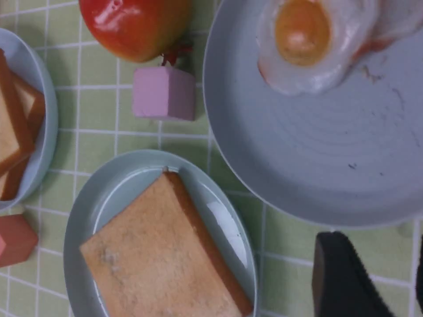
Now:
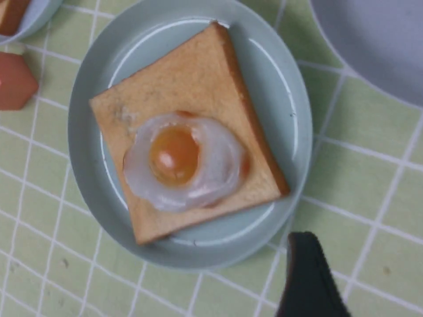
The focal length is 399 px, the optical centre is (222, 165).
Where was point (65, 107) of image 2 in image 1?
[60, 254]
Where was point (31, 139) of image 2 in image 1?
[37, 285]
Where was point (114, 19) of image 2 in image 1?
[88, 180]
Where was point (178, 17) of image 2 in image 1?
[138, 169]
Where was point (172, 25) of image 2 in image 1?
[135, 176]
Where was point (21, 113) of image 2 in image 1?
[27, 264]
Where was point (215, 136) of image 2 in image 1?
[179, 264]
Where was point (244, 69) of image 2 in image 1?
[195, 203]
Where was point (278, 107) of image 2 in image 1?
[228, 230]
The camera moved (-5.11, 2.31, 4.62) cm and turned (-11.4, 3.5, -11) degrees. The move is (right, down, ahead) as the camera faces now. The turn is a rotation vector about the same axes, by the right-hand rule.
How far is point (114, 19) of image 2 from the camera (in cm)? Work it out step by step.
Same point in image 1: (88, 180)
Lens distortion: small
Without the rotation = (88, 180) rotated by (11.4, -3.5, 11) degrees = (65, 70)
Shift in y = 70 − 19 = 51 px
Pixels from centre = 70 − 165 = -95 px
Depth = (focal length × move down − pixels from centre × move ahead) / shift = (399 × 2.31 − (-95) × 4.62) / 51 = (921.69 − (-438.9)) / 51 = 1360.59 / 51 = 26.7 cm
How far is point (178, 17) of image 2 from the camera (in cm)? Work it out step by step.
Same point in image 1: (138, 169)
Lens distortion: small
Without the rotation = (138, 169) rotated by (11.4, -3.5, 11) degrees = (119, 69)
Shift in x = 119 − 178 = -59 px
Pixels from centre = 119 − 222 = -103 px
Depth = (focal length × move right − pixels from centre × move ahead) / shift = (399 × (-5.11) − (-103) × 4.62) / (-59) = (-2038.89 − (-475.86)) / (-59) = -1563.03 / (-59) = 26.5 cm
